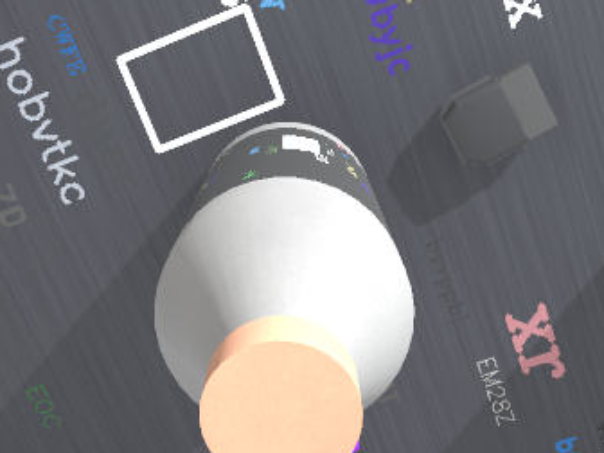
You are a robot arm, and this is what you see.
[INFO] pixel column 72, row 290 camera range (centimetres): 32.8
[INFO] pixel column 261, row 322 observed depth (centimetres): 16.4
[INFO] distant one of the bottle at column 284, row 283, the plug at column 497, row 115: plug
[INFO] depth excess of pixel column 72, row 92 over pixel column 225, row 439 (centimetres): 15.1
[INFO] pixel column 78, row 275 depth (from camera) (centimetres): 32.6
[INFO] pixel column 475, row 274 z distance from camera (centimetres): 32.8
